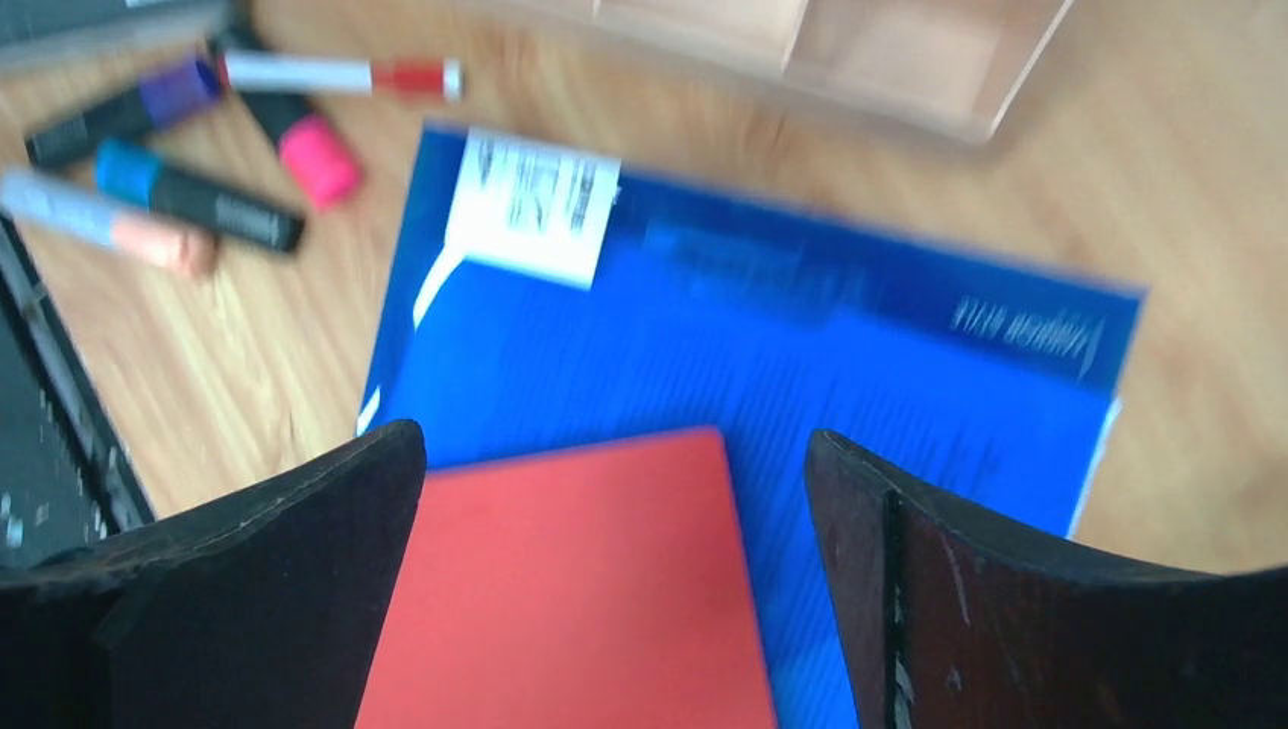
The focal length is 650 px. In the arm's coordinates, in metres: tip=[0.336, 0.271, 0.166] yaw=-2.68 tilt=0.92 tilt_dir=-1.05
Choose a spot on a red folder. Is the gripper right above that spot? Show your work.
Red folder: at (570, 621)
Spot straight below the gripper: (654, 415)
Offset right in the picture ≈ -0.036 m
Offset up in the picture ≈ -0.085 m
Picture right, in the arm's axes = (cos(yaw), sin(yaw)) = (cos(-2.68), sin(-2.68)) = (-0.895, -0.445)
Picture up, in the arm's axes = (-sin(yaw), cos(yaw)) = (0.445, -0.895)
Move = offset right × picture right + offset up × picture up = -0.036 × (-0.895, -0.445) + (-0.085) × (0.445, -0.895) = (-0.006, 0.092) m
Goal = tip + move = (0.336, 0.271) + (-0.006, 0.092) = (0.330, 0.363) m
Distance to move = √((-0.006)² + 0.092²) = 0.092 m
Lined up (within 0.02 m)? 0.092 ≥ 0.02, so no
